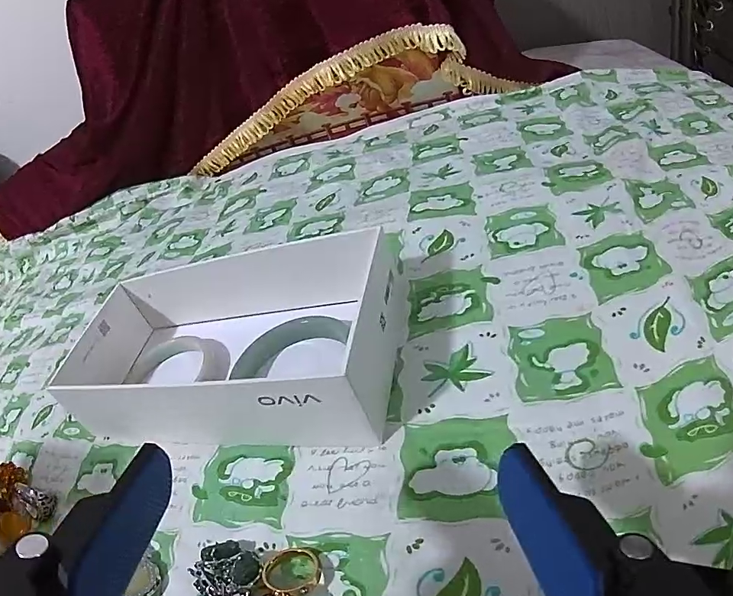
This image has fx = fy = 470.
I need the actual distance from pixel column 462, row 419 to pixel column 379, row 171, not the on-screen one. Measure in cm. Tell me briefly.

The real-world distance between pixel column 462, row 419 and pixel column 379, row 171 is approximately 25.0 centimetres.

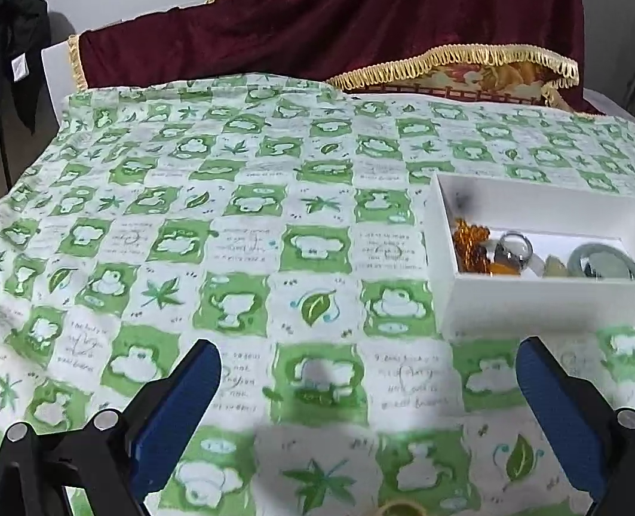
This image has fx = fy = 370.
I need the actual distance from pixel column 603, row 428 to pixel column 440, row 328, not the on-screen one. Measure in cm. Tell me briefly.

The real-world distance between pixel column 603, row 428 and pixel column 440, row 328 is approximately 13.3 centimetres.

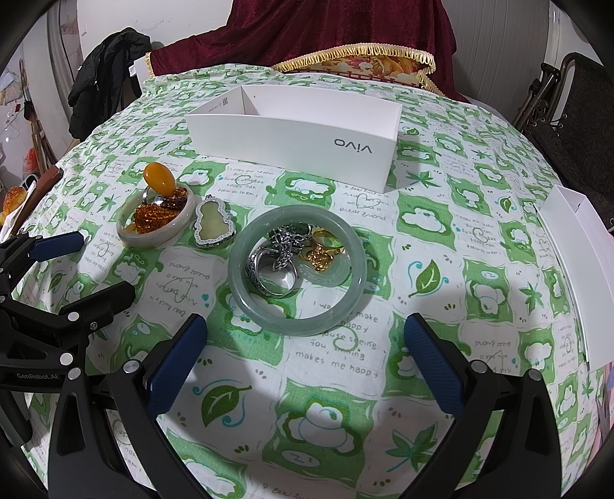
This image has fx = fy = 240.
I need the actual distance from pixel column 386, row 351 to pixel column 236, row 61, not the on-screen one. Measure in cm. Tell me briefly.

The real-world distance between pixel column 386, row 351 and pixel column 236, row 61 is approximately 58.4 centimetres.

